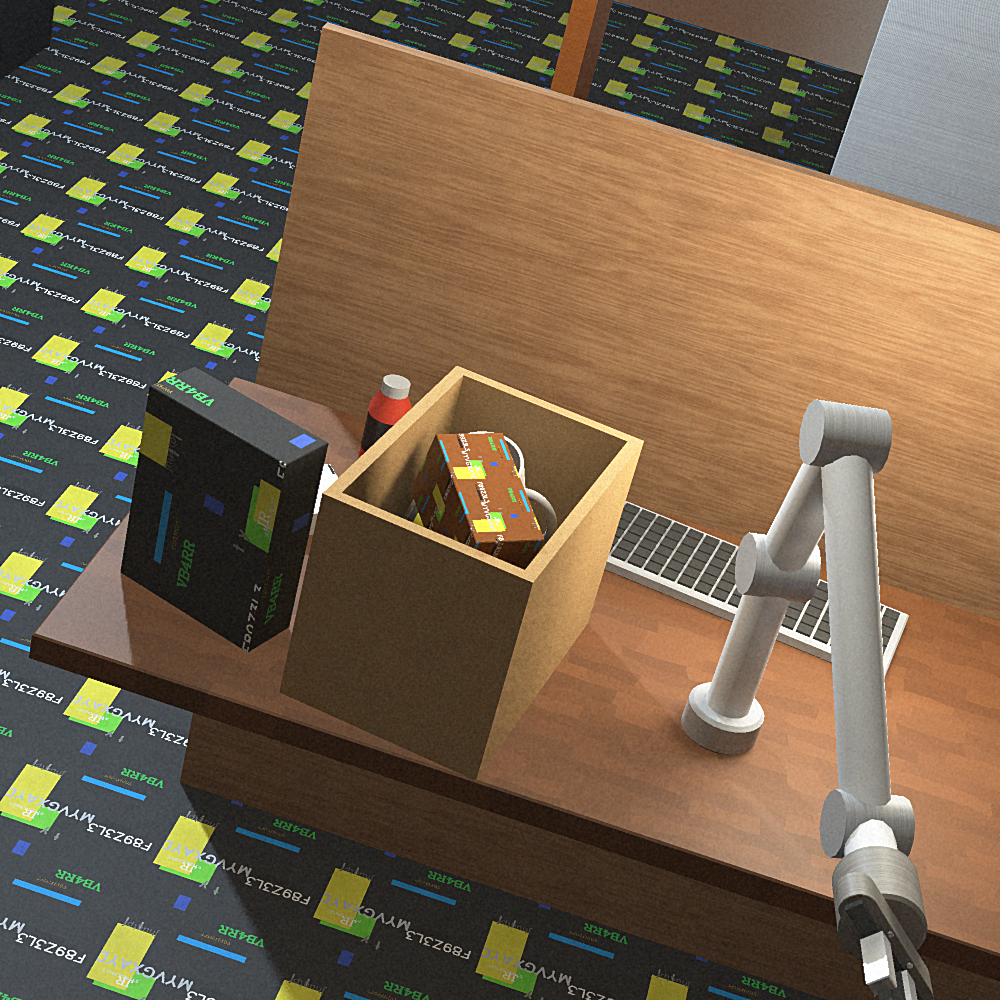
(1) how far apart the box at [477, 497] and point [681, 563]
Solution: 0.47 metres.
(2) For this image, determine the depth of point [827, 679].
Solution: 2.09 metres.
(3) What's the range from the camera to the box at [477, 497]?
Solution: 1.76 metres.
